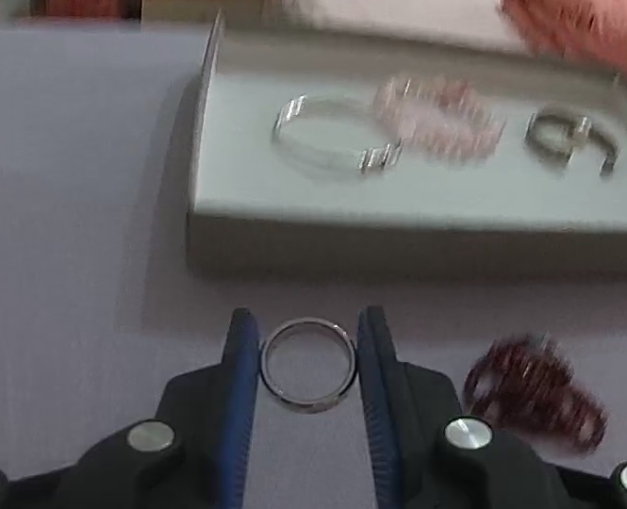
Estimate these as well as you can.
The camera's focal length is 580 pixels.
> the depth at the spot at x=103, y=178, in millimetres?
273 millimetres from the camera.
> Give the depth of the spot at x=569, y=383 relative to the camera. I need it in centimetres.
The depth is 21.3 centimetres.
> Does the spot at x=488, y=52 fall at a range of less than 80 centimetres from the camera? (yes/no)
yes
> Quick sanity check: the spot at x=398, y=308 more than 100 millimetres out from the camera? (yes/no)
yes
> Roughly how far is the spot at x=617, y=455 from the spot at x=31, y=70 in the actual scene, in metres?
0.399 metres
